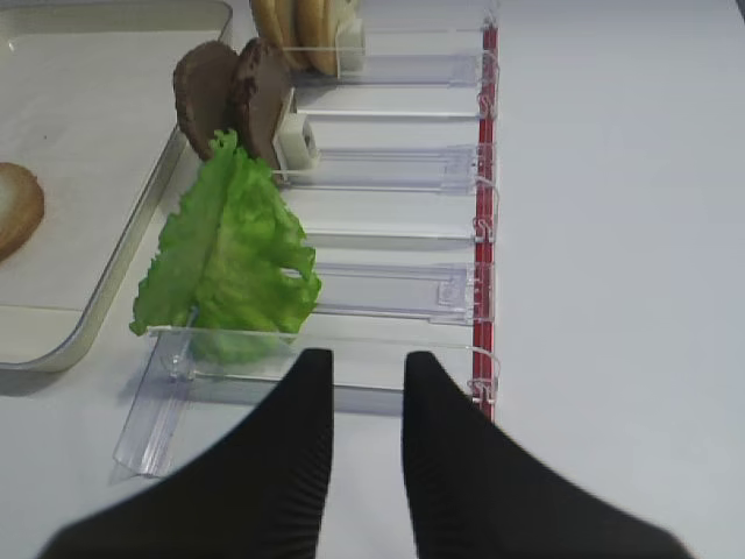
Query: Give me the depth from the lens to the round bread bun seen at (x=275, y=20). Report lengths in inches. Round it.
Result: The depth is 16 in.
